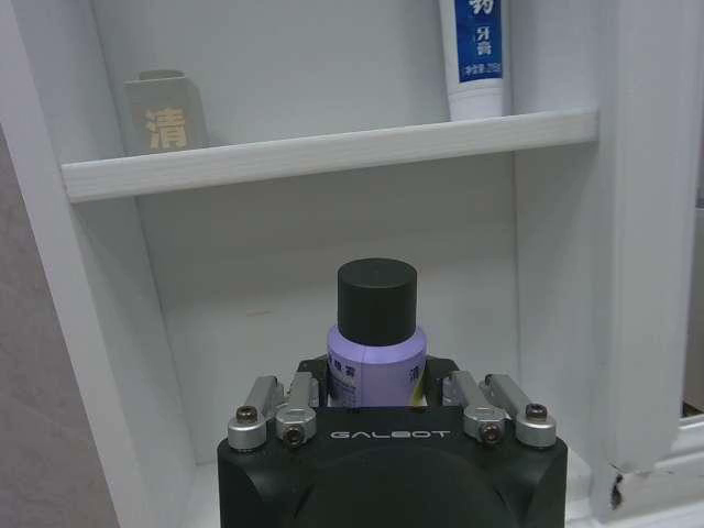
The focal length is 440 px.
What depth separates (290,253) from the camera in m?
0.29

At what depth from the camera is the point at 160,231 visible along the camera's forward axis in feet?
0.91

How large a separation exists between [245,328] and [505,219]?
7.84 inches

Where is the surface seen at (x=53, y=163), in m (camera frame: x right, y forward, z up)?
(-0.130, 0.185, 0.046)

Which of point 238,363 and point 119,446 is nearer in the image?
point 119,446

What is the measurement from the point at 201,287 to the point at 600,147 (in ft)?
0.82

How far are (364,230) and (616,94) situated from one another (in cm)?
16.0

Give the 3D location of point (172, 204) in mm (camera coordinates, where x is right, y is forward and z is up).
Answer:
(-116, 275, 42)

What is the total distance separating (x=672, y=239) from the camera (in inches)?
8.72

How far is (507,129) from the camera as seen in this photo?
8.31 inches

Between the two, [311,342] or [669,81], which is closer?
[669,81]

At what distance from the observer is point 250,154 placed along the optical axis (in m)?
0.20

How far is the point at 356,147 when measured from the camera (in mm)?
203

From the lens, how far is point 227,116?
0.867 ft

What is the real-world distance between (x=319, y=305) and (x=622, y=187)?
19.4cm

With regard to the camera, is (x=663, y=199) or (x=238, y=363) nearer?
(x=663, y=199)

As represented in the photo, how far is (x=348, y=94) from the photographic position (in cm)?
27.2

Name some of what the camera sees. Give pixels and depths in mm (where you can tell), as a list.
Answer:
- blue-and-white tube [473, 56]: 240 mm
- lilac bottle [376, 354]
- small grey box [166, 110]: 215 mm
